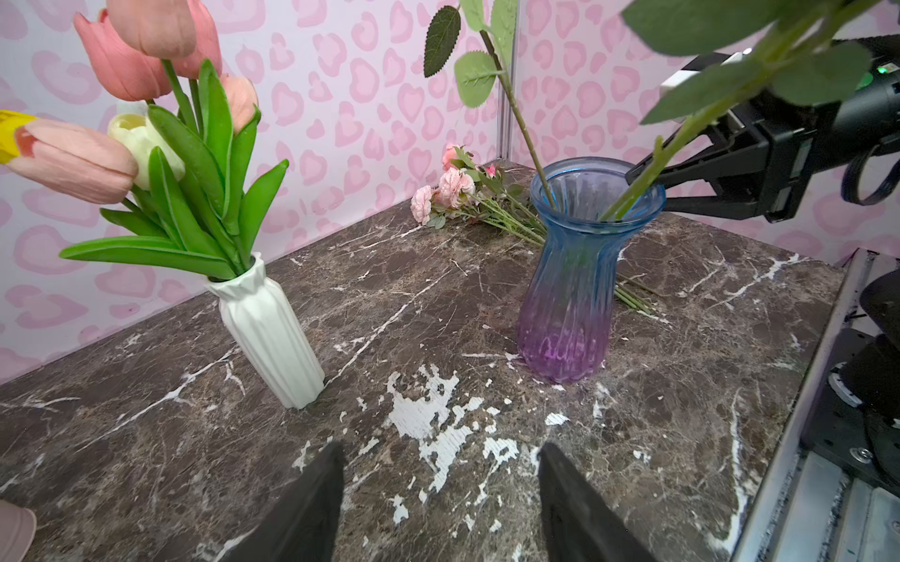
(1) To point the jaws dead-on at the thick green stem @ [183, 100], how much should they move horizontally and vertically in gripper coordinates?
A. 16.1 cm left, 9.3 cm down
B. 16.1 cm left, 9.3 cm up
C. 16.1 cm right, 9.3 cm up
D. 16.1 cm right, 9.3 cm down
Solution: B
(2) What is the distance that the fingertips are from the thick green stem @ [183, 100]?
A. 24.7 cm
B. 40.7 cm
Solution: A
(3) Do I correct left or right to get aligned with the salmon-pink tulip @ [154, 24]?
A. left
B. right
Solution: A
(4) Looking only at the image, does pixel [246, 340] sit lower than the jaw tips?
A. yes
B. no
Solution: B
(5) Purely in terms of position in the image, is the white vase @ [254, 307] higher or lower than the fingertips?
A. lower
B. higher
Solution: B
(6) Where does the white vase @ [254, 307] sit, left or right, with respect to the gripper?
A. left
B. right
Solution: A
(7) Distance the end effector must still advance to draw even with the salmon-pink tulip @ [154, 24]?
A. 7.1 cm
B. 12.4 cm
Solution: B
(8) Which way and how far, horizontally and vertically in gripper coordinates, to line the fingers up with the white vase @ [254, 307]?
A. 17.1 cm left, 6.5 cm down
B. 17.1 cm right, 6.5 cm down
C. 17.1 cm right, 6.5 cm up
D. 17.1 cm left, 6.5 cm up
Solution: A
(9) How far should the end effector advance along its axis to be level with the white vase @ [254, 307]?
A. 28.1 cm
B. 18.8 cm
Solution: B
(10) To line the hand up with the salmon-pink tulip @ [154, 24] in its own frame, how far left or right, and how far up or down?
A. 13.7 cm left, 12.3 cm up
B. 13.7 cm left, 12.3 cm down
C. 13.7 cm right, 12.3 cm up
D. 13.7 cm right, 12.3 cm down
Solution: A
